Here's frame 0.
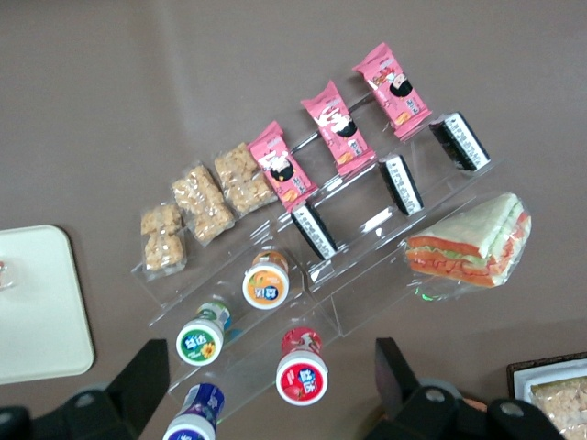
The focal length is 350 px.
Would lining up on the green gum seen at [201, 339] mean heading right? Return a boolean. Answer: False
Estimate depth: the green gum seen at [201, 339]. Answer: 43.2 cm.
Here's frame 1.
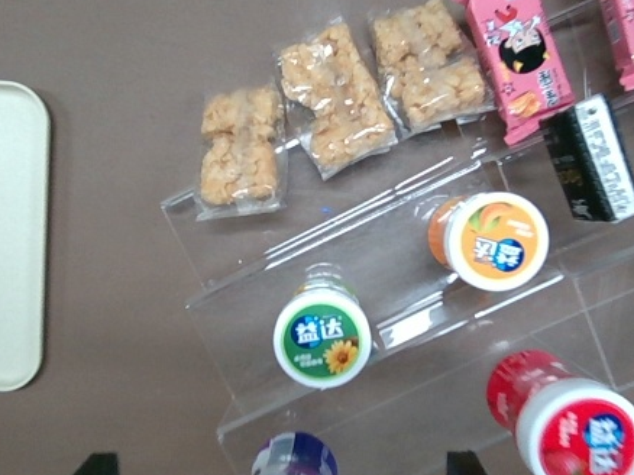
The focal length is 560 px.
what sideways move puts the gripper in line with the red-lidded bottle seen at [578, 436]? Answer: Right 12.4 cm.
